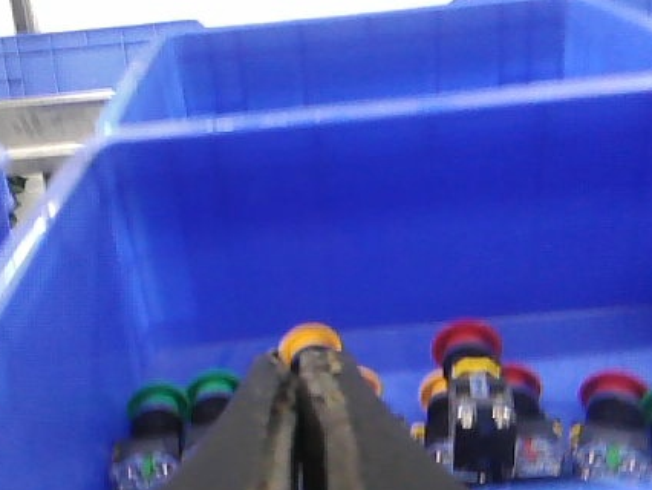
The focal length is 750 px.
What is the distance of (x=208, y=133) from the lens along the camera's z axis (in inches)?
17.82

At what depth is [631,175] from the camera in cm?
48.9

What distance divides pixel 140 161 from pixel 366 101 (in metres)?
0.36

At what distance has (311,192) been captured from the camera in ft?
1.56

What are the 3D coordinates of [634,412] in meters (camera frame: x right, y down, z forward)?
(0.162, 0.088, 0.408)

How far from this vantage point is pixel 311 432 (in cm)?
10.4

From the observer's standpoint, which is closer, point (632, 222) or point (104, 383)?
point (104, 383)

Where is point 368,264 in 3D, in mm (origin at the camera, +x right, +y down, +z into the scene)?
(28, 13, 504)

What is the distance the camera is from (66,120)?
106.4 cm

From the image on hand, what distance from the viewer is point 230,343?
525 millimetres

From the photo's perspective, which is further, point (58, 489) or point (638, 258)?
point (638, 258)

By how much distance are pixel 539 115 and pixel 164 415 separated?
0.931ft

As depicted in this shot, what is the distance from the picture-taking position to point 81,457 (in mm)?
364

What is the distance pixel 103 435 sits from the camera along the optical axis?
40.2 cm

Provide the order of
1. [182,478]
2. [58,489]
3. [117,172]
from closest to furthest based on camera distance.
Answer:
[182,478] → [58,489] → [117,172]

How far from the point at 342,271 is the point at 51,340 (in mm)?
214

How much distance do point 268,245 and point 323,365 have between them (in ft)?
1.27

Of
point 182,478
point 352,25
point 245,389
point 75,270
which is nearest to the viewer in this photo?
point 182,478

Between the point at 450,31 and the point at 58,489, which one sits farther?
the point at 450,31

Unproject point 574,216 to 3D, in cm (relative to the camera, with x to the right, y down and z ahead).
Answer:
(16.1, -1.8, 49.9)

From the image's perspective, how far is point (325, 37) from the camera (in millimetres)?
739

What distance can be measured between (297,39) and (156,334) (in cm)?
35.7

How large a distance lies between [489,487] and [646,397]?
0.352ft
